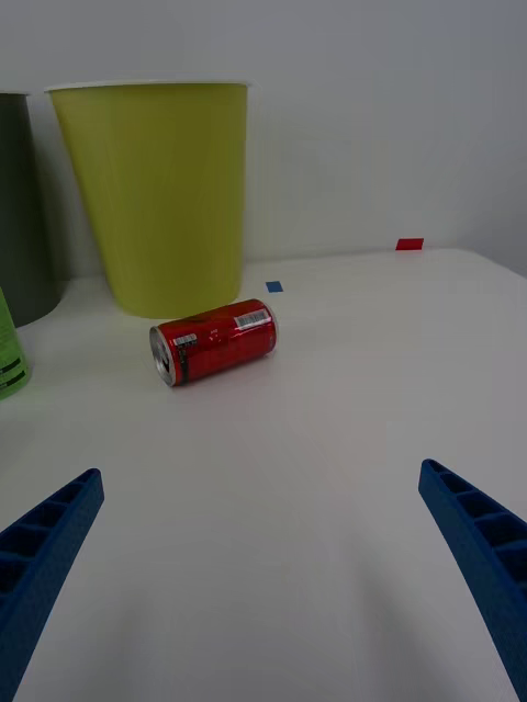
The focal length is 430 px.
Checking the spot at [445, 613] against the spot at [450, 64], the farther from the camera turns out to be the spot at [450, 64].
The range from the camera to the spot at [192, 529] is 248 mm.
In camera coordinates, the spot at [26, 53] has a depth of 471 mm.
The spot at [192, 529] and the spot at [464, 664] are 146 mm apart.
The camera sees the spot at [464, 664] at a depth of 185 mm.
